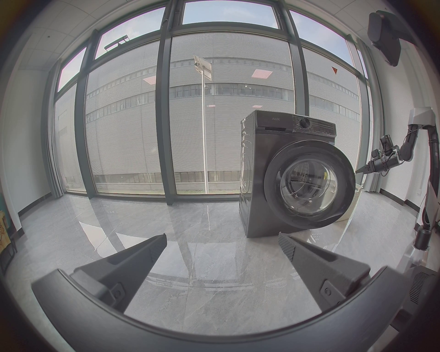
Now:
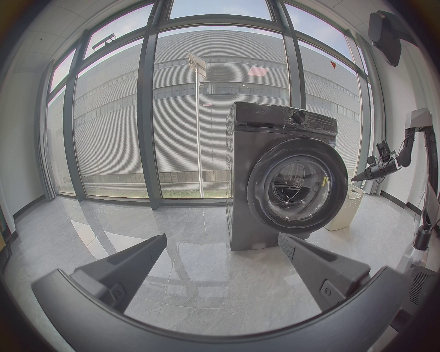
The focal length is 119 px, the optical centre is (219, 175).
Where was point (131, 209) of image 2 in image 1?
[146, 205]
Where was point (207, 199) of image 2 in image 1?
[219, 195]
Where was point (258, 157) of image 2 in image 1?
[273, 154]
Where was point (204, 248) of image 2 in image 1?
[222, 236]
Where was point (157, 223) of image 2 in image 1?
[173, 217]
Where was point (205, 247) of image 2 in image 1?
[223, 235]
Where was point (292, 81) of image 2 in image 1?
[297, 87]
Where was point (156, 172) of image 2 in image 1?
[172, 169]
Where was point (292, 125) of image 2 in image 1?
[299, 129]
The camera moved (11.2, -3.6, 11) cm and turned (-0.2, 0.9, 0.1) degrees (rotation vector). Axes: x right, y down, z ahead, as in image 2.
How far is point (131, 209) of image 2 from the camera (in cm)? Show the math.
Match in image 1: (146, 205)
Lens distortion: too large to triangulate
Depth by eye ≈ 112.6 cm
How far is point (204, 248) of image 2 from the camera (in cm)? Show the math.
Match in image 1: (222, 236)
Lens distortion: too large to triangulate
Depth by eye ≈ 72.4 cm
